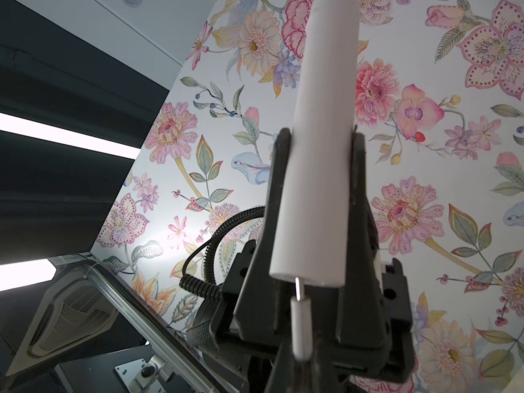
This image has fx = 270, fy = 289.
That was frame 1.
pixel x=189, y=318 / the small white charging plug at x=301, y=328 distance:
0.723 meters.
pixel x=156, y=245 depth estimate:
0.787 meters.
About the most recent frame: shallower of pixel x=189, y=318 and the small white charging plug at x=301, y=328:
The small white charging plug at x=301, y=328.
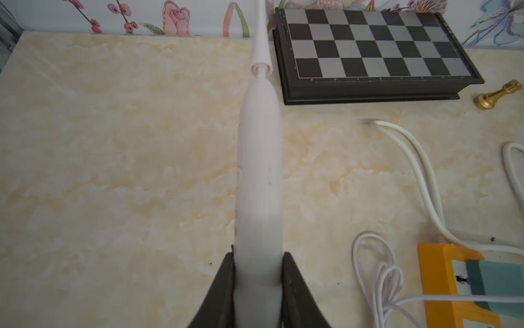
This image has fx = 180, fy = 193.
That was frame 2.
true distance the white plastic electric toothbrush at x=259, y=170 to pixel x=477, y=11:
0.566 meters.
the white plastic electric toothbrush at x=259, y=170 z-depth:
0.076 meters.
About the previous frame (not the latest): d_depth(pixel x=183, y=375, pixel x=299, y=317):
0.587 meters.
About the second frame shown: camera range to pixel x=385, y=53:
0.290 meters.
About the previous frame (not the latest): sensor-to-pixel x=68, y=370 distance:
0.629 meters.
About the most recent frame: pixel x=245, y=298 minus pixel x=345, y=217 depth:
-0.166 meters.
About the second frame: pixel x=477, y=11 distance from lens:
0.350 meters.
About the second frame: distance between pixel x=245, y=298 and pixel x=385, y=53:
0.365 meters.
